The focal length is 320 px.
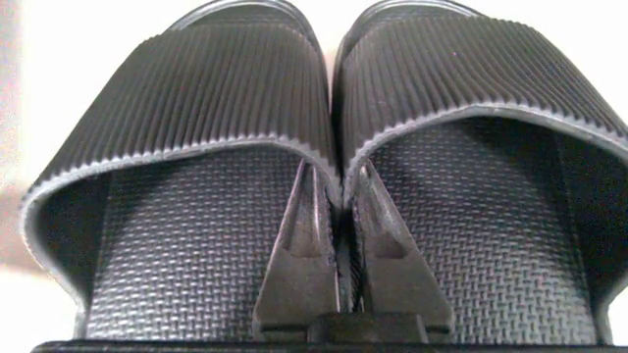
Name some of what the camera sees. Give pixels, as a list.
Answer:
- black slippers [196, 127]

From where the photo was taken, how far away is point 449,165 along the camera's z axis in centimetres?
10.9

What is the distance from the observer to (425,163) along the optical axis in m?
0.108
